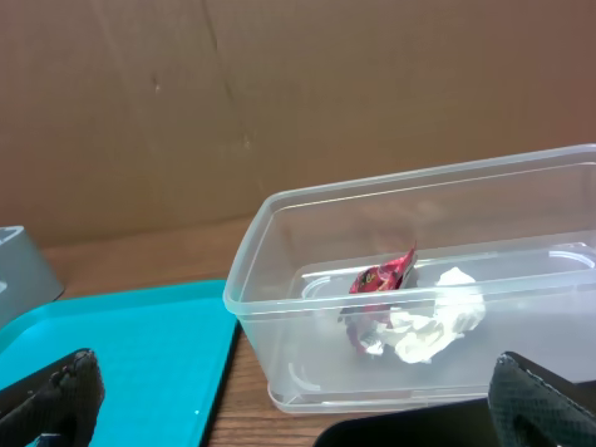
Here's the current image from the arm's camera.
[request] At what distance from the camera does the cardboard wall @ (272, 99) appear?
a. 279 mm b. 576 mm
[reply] b. 576 mm
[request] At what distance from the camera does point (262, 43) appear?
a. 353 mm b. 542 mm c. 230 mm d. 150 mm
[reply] b. 542 mm
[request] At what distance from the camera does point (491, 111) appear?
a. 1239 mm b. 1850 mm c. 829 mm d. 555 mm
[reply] d. 555 mm
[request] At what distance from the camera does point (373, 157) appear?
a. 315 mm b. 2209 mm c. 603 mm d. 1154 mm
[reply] c. 603 mm
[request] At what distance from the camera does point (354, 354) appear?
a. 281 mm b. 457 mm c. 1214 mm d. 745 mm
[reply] a. 281 mm
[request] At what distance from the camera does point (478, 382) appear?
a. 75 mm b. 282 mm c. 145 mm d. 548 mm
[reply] b. 282 mm
